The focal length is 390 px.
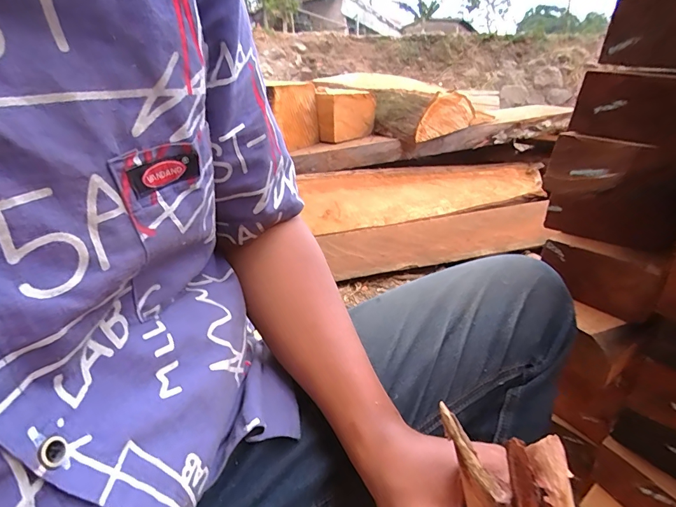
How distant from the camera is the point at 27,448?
0.149 metres

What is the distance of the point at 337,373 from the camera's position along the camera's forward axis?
284mm

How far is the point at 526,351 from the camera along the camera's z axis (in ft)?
1.138

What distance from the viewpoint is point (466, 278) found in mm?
385

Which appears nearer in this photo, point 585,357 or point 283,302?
point 283,302

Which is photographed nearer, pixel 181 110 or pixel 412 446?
pixel 181 110

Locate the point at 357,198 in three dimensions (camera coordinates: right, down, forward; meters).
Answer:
(0.081, -0.231, 1.630)

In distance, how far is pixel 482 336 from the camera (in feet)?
1.143

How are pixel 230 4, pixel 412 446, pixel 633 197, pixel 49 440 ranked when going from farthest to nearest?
pixel 633 197
pixel 412 446
pixel 230 4
pixel 49 440

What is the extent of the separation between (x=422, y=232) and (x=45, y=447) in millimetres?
1522

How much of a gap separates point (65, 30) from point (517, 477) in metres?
0.277

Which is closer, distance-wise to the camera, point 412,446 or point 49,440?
point 49,440

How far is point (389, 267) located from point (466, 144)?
2.568 feet

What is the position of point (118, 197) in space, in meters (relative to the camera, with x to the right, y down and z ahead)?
(-0.097, -0.025, 0.171)

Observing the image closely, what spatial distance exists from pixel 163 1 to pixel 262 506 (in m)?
0.296

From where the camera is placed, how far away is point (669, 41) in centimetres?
44.2

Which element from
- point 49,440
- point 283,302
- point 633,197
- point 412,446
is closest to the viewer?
point 49,440

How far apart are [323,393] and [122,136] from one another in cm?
21.0

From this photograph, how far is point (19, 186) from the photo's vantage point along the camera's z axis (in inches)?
5.70

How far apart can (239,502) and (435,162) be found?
1794 millimetres

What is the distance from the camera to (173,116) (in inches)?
7.40

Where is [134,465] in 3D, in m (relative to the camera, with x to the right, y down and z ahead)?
(-0.094, 0.098, 0.179)

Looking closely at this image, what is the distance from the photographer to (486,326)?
352 millimetres
